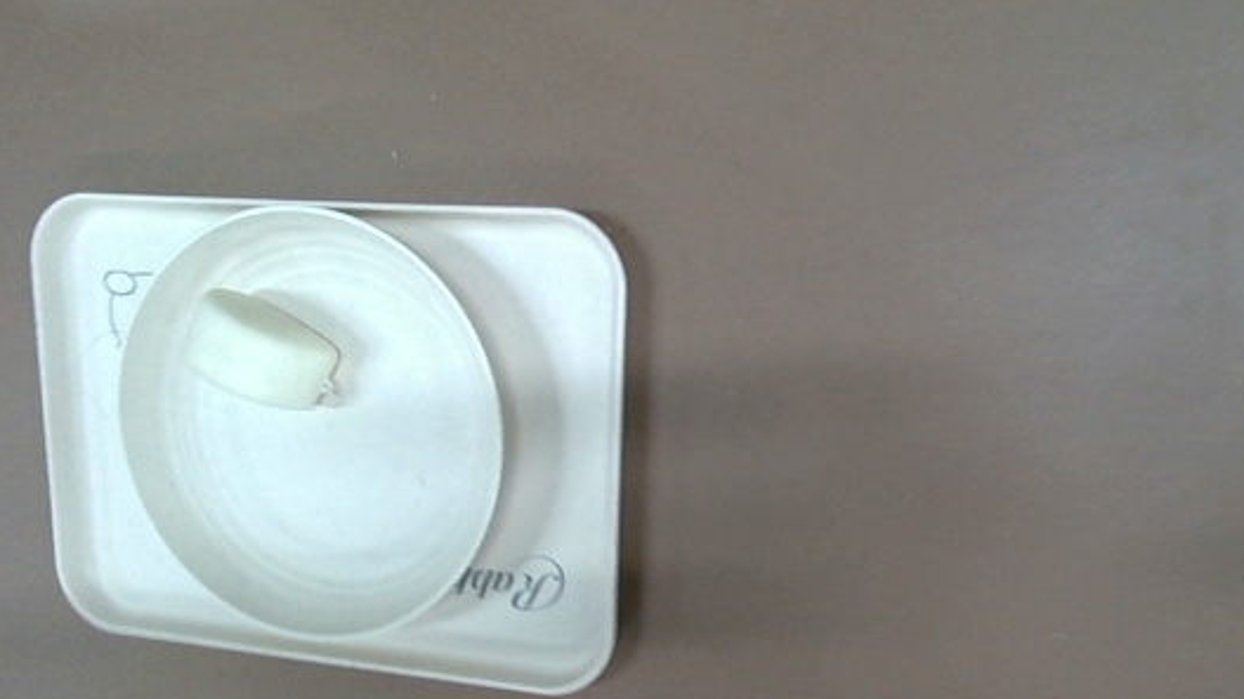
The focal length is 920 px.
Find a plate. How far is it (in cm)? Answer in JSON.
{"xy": [329, 518], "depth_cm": 43.7}
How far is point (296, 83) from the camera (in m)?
0.409
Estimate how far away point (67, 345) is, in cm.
45.0
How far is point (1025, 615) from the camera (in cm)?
38.6
